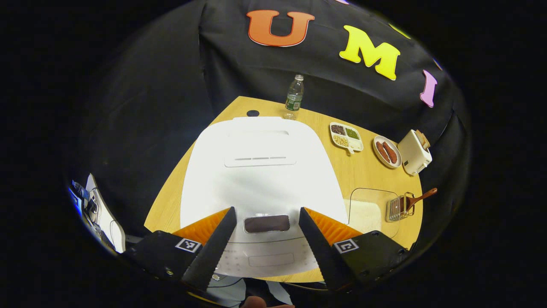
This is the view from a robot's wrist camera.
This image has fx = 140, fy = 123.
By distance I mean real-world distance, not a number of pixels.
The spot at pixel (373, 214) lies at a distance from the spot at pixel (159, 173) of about 981 mm.
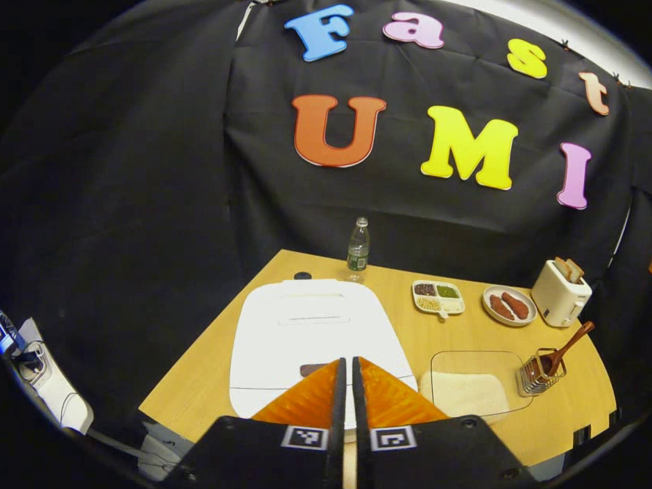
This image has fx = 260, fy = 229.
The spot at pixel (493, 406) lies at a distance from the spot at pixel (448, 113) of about 891 mm.
